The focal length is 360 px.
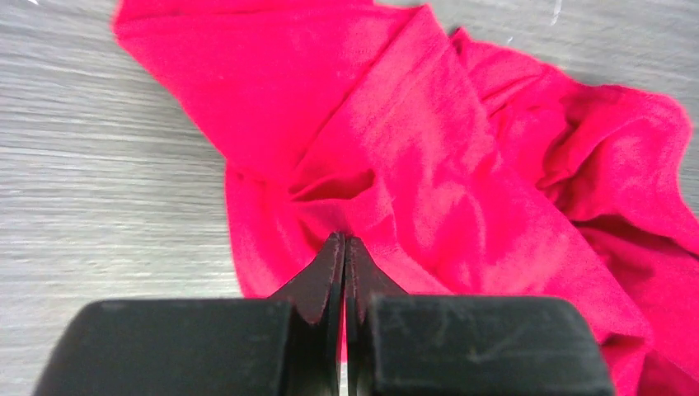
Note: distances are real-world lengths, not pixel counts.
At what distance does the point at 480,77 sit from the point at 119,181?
0.643 ft

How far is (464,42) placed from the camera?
190mm

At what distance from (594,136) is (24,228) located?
30.0 cm

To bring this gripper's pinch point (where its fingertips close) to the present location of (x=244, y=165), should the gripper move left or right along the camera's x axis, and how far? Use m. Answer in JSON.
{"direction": "left", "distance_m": 0.048}

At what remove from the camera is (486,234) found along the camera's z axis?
0.180 m

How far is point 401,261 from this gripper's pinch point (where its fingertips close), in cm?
3.2

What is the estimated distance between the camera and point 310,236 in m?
0.186

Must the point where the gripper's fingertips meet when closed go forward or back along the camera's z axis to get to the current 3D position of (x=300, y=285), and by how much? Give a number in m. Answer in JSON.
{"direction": "back", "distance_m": 0.059}

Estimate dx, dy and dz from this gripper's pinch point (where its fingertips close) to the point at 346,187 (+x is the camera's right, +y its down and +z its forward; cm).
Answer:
(0.1, -2.4, 2.5)

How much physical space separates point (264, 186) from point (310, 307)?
0.385 ft

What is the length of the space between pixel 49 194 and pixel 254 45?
0.118 m

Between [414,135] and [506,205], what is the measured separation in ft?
0.198

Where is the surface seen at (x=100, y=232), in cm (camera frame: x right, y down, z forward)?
(-12.3, 1.6, 17.5)

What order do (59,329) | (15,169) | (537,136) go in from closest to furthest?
1. (15,169)
2. (59,329)
3. (537,136)

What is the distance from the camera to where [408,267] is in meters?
0.165

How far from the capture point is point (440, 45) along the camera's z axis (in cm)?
18.1

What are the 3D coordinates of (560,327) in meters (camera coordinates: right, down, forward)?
(0.020, 0.012, 0.033)

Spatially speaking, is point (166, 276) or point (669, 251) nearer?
point (166, 276)

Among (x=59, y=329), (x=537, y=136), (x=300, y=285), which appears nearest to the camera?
(x=300, y=285)

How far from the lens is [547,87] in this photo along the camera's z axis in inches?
8.38

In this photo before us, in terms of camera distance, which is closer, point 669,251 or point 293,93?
point 293,93

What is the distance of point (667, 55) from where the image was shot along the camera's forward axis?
0.237 m

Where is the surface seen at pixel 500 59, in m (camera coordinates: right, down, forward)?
(0.085, -0.079, 0.199)

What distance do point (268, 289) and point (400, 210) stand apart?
0.272 feet

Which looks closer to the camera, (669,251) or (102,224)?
(102,224)

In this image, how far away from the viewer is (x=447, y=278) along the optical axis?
6.91 inches

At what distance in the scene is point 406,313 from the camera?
33 mm
